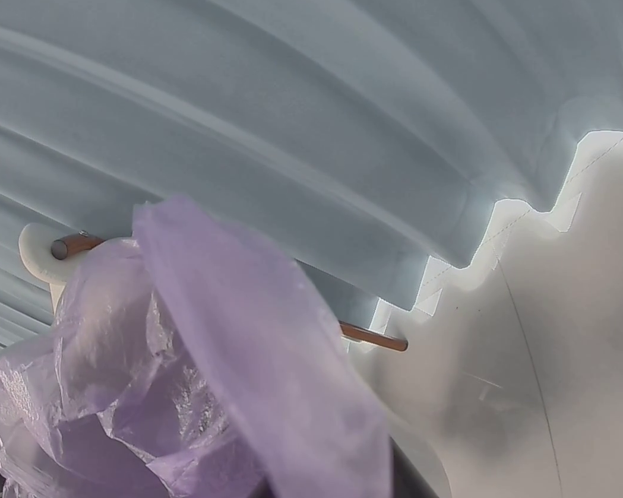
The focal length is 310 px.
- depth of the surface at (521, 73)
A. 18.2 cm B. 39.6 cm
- B
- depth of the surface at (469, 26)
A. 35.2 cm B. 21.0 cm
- A
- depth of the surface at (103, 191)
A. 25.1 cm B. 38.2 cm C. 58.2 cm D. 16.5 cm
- C
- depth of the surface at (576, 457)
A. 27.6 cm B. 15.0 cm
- A
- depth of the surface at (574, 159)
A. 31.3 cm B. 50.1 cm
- B
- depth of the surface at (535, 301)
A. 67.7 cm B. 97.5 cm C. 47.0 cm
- C
